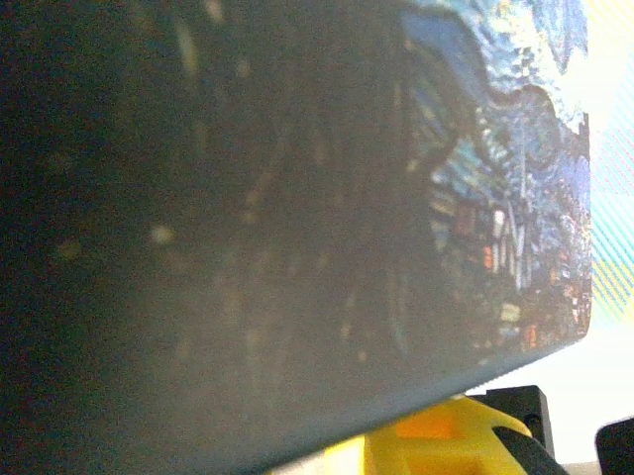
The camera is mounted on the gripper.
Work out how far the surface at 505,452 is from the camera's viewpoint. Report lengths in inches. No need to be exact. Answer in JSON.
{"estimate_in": 2}
